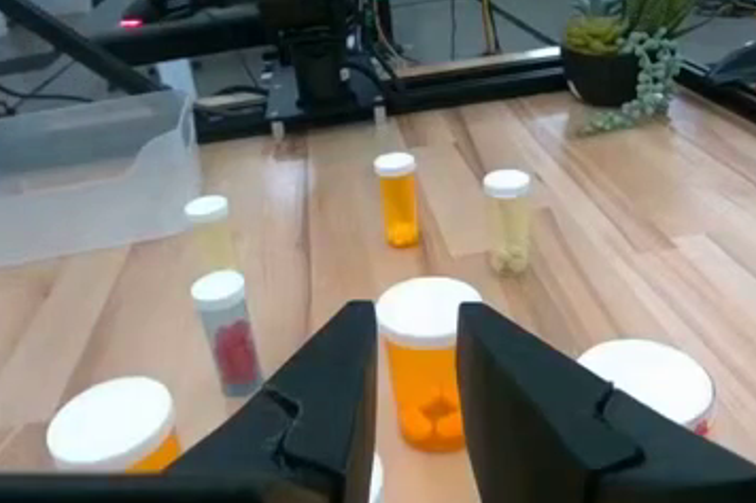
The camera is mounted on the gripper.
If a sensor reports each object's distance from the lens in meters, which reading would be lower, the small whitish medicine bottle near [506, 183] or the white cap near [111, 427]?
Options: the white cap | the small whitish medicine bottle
the white cap
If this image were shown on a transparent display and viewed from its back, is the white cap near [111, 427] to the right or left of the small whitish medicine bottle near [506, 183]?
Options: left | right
right
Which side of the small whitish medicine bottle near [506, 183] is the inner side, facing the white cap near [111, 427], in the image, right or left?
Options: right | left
left
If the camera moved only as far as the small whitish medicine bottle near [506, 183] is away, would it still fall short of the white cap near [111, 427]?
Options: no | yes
no
